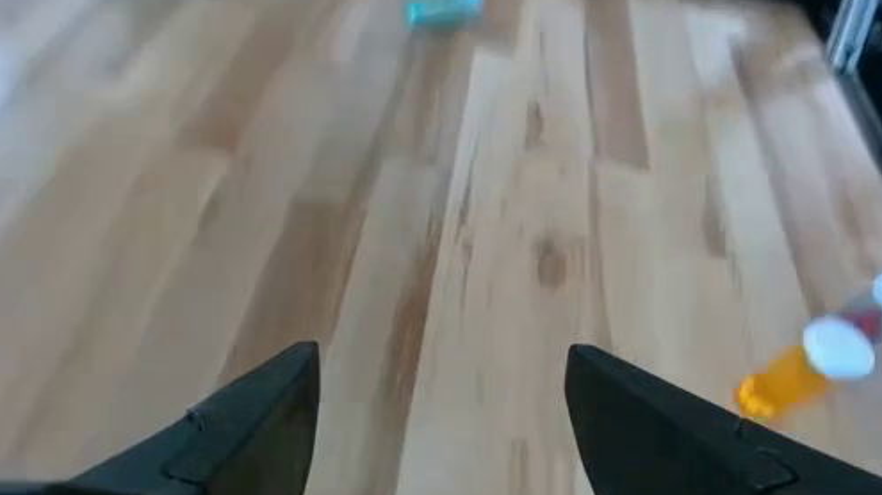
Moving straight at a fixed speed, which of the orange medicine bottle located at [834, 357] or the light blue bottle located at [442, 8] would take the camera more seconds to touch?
The light blue bottle.

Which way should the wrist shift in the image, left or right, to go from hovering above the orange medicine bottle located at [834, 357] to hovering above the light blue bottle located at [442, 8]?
Left.

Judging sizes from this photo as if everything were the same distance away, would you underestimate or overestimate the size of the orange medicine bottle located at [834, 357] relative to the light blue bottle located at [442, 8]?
Overestimate.

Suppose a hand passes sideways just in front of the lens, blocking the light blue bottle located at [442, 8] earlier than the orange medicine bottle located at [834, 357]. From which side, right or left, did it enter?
Left.

